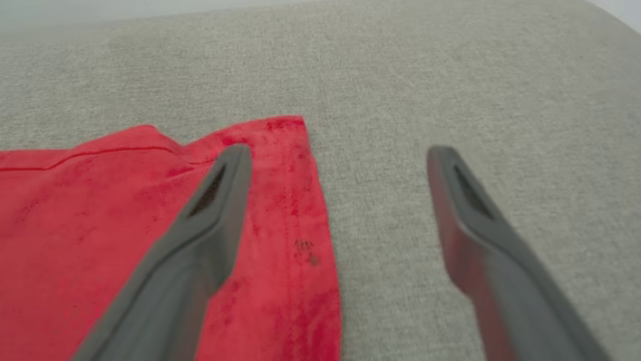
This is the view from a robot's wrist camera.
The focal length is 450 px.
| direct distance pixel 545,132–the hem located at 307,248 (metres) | 0.14 |
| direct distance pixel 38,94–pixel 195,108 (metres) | 0.11 |
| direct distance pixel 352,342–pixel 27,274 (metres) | 0.13 |
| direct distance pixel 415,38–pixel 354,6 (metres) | 0.08 |
